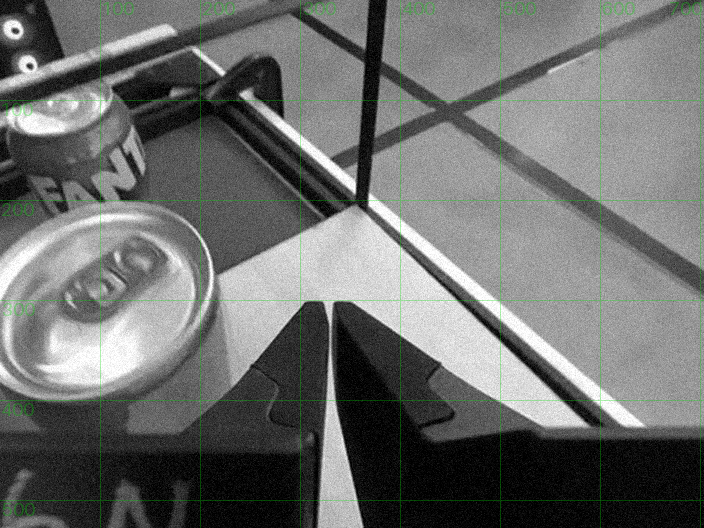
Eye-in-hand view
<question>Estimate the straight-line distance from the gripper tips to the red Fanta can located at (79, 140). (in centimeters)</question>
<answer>About 19.8 cm.</answer>
